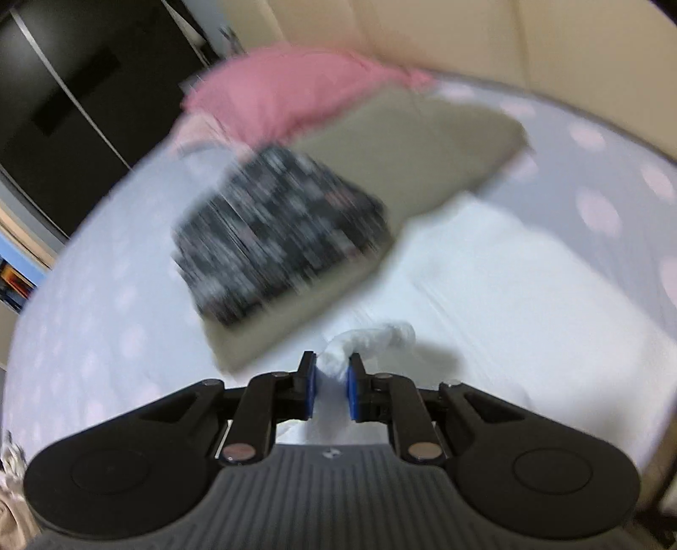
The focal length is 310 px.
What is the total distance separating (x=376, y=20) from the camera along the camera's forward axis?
0.593 metres

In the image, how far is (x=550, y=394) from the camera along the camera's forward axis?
0.205 meters

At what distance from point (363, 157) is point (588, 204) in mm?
328

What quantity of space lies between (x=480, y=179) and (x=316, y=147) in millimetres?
251

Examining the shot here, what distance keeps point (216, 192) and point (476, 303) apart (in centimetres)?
39.4

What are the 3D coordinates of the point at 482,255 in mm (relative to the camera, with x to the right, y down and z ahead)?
(155, -31, 306)

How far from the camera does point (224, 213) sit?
1.380 ft

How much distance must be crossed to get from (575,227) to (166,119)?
2.285 metres

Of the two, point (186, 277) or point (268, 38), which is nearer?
point (186, 277)

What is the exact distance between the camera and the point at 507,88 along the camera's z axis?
0.498 metres

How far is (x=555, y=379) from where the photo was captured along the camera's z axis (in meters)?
0.208

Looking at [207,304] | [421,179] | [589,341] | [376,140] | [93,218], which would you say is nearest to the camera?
[589,341]

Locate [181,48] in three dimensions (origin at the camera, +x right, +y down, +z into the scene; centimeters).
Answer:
(-103.1, -159.0, 148.6)

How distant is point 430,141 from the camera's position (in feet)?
1.295

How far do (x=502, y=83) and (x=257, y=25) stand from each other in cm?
102.5

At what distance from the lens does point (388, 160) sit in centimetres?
40.1

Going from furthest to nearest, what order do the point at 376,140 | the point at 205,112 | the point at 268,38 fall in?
the point at 268,38
the point at 205,112
the point at 376,140

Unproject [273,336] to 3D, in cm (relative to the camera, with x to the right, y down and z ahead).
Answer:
(-7.2, 6.0, 36.0)

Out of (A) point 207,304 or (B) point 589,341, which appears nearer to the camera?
(B) point 589,341

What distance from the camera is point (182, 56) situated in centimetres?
152.5

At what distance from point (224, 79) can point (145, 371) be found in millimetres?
794

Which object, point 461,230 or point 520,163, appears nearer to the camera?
point 461,230

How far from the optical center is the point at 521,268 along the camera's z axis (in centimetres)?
27.2
